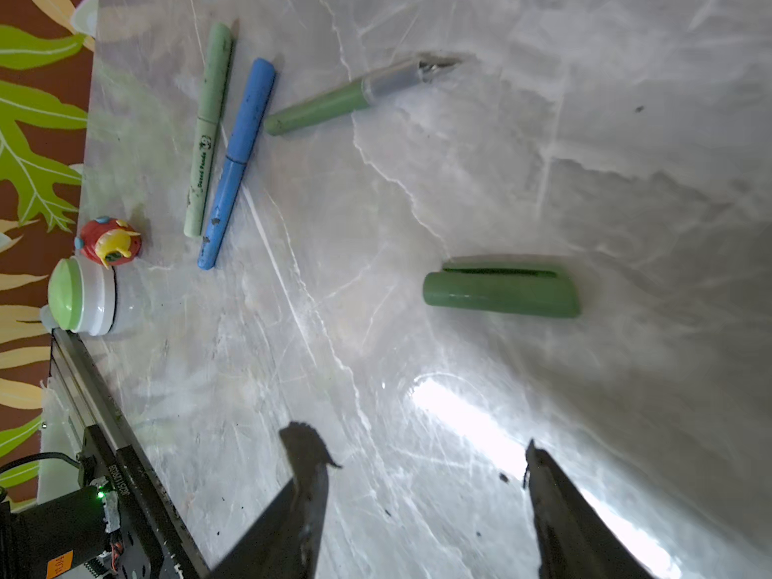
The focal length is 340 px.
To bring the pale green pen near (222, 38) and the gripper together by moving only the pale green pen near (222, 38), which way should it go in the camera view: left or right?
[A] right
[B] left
A

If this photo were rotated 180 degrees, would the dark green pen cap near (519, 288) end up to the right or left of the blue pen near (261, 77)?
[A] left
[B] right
A

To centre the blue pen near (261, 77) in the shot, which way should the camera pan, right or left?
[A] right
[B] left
B

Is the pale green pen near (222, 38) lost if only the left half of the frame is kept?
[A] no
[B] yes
A

